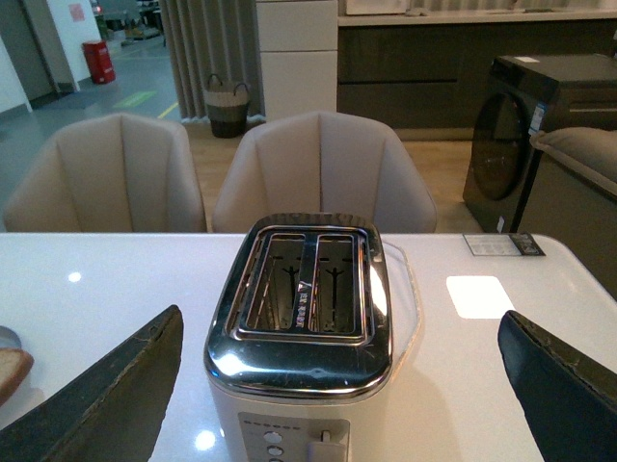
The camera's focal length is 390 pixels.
Between the point at [602, 426] and the point at [575, 339], the one that lies farther from the camera is the point at [575, 339].
Taking the point at [422, 309] as the reference, the point at [164, 156] is farther away by 32.2 cm.
From the viewpoint of this photo, the point at [115, 192] is 97.5 cm away.
The point at [188, 301] lies at roughly 62.3 cm from the camera.
The estimated distance from the point at [422, 309] to the point at [312, 192] is 44.1 cm.
The camera depth at the point at [312, 192] is 94.0 cm.
